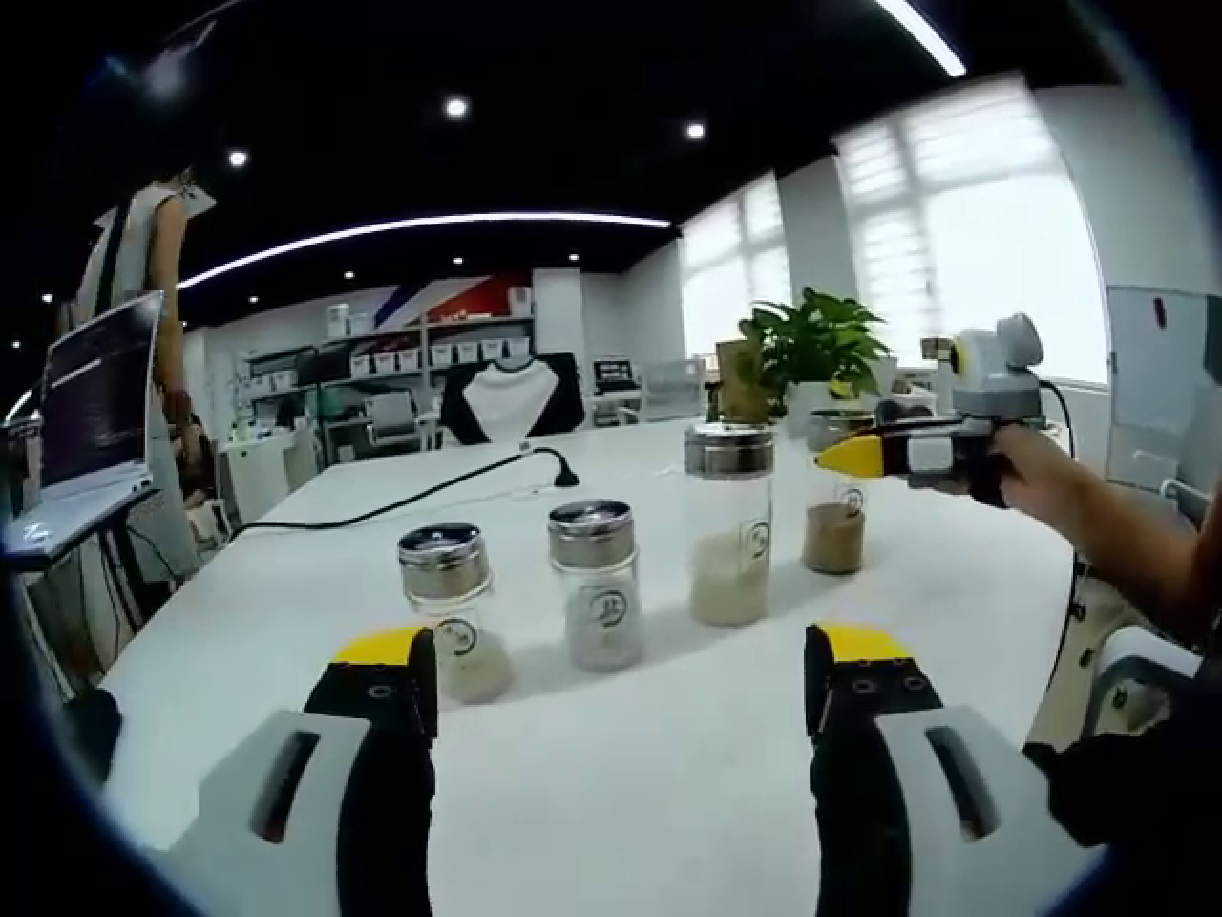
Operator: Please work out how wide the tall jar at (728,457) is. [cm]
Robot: 5.0
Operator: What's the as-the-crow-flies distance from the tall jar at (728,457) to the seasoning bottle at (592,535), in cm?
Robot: 8.6
